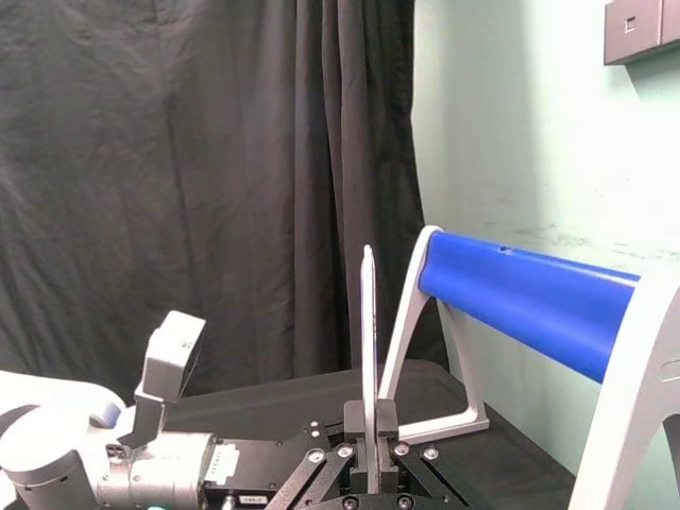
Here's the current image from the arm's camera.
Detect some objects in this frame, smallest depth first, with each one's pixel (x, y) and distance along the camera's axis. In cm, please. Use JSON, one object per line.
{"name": "blue and white rack", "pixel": [619, 330], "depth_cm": 23.9}
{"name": "gray wall box", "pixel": [632, 27], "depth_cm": 57.8}
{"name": "black curtain", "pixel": [233, 165], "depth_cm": 114.2}

